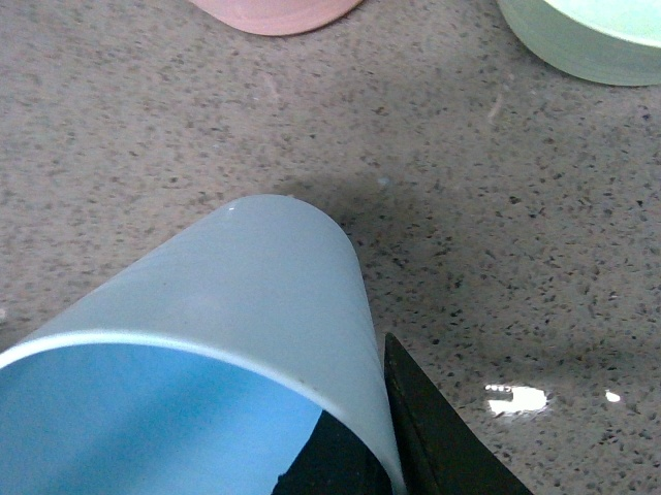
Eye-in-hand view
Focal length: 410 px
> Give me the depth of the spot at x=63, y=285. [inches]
~7.3 in.
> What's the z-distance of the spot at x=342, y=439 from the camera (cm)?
~6.5 cm.
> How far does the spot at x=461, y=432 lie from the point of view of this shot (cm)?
~6.7 cm.
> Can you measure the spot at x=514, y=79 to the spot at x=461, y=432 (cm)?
~12.9 cm.
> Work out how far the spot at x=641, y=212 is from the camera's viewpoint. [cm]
~13.5 cm.
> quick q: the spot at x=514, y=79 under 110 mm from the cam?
Nope.
